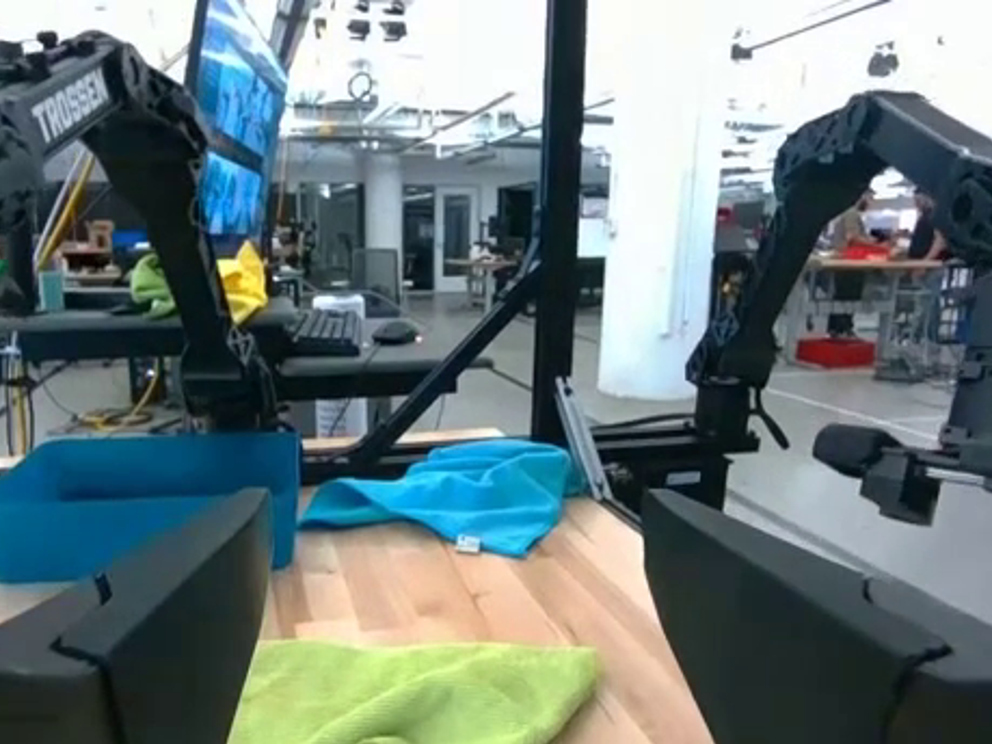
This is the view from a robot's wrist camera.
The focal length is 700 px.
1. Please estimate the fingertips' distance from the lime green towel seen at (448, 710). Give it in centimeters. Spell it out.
thirty-three centimetres
